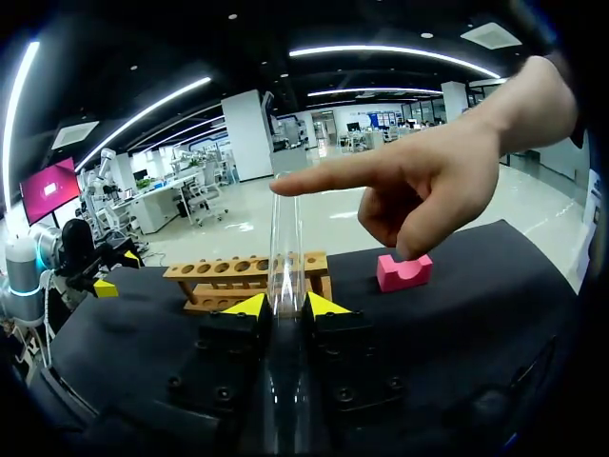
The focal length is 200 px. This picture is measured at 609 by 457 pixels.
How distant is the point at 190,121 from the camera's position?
5015mm

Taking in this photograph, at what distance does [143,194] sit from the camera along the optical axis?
299.8cm

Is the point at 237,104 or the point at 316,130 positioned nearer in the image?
the point at 237,104

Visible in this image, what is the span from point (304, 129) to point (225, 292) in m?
5.85

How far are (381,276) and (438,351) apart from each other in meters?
0.14

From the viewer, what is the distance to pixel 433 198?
0.314 ft

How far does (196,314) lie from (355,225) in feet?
6.84

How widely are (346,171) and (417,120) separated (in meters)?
7.19

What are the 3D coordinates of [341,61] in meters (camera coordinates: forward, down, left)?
(3.335, -3.581, -1.095)

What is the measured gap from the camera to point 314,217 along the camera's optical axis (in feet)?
8.34

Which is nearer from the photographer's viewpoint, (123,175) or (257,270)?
(257,270)

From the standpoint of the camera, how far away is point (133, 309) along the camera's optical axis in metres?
0.29

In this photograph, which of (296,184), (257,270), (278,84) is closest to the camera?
(296,184)

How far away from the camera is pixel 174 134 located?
5.12m

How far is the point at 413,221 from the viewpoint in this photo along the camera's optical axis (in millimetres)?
105

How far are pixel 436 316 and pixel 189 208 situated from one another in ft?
12.58

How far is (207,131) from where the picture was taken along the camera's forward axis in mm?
5194

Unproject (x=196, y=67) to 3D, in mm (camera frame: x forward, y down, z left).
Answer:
(2363, -2622, 1618)

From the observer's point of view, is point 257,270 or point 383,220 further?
point 257,270

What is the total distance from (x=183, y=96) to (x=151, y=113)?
104.7cm

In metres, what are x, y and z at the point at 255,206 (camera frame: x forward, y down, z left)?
(3.331, -0.261, 0.611)

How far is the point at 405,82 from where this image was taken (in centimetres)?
432.3

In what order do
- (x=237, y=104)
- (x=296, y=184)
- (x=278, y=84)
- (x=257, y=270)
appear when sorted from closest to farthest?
(x=296, y=184)
(x=257, y=270)
(x=278, y=84)
(x=237, y=104)
